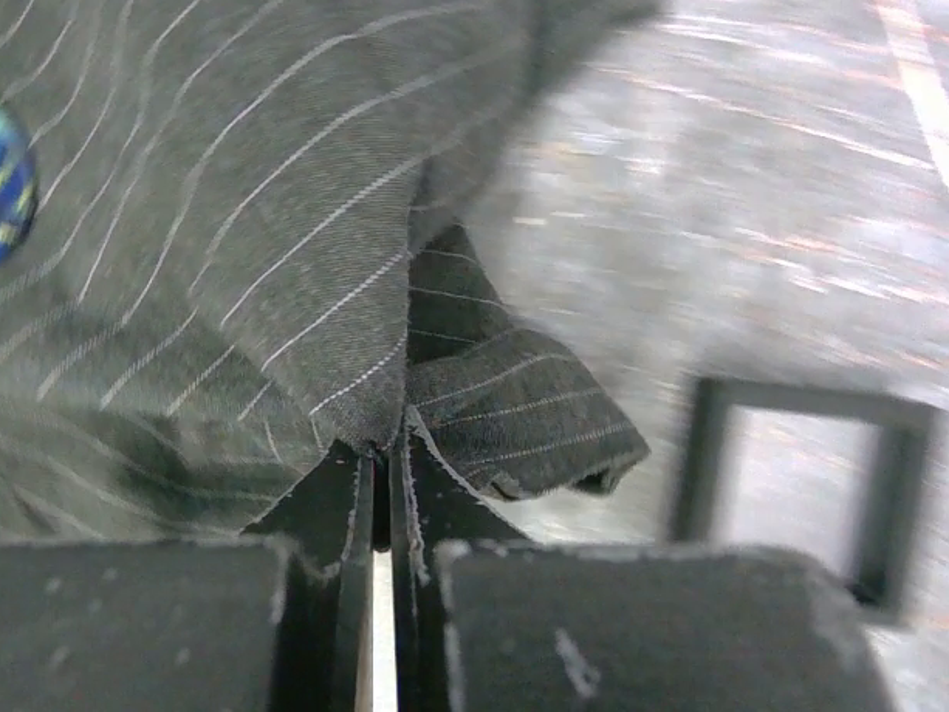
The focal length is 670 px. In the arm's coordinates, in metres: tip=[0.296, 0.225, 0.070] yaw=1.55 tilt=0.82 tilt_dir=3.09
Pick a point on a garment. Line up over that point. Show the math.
Garment: pixel (242, 301)
Going straight down, the gripper lands at: (380, 383)
Offset right in the image ~ -0.033 m
Offset up in the image ~ 0.025 m
Image right, in the arm's axes = (cos(yaw), sin(yaw)) = (cos(1.55), sin(1.55)) = (0.021, 1.000)
Image up, in the arm's axes = (-sin(yaw), cos(yaw)) = (-1.000, 0.021)
Move = offset right * image right + offset up * image up = -0.033 * (0.021, 1.000) + 0.025 * (-1.000, 0.021) = (-0.026, -0.032) m
Target = tip + move = (0.296, 0.225) + (-0.026, -0.032) = (0.270, 0.193) m
Length of the move = sqrt((-0.026)**2 + (-0.032)**2) = 0.041 m
Lined up before the move (within 0.02 m)? 0.041 >= 0.02, so no
